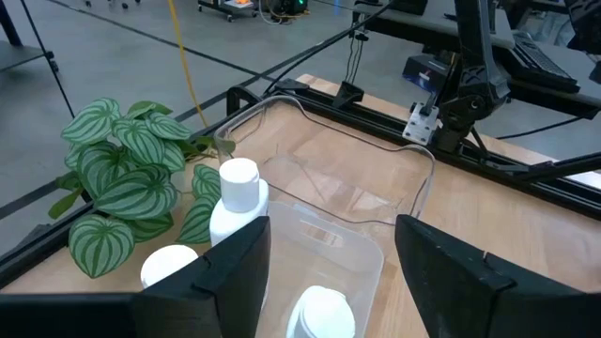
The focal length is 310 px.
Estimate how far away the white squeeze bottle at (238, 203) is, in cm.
22.8
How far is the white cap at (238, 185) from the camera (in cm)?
21.6
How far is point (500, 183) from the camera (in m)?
0.55
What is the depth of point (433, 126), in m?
0.64
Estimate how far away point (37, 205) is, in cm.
139.7
